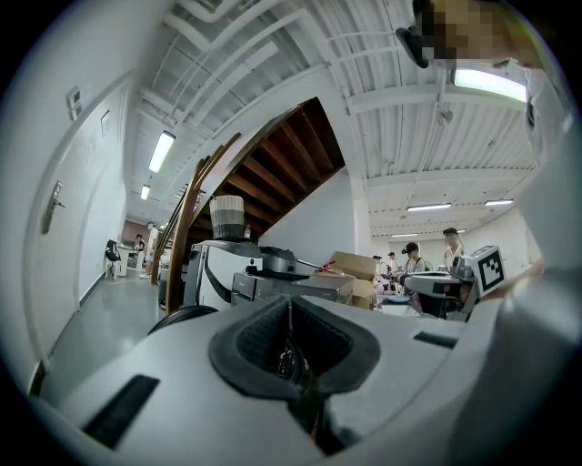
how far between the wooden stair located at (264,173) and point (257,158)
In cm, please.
19.6 cm

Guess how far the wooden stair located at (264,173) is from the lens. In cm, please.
162.0 cm

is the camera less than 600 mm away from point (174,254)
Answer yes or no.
No

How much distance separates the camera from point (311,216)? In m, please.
2.208 m

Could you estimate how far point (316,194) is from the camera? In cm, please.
223.7 cm

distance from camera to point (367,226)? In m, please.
2.415 m

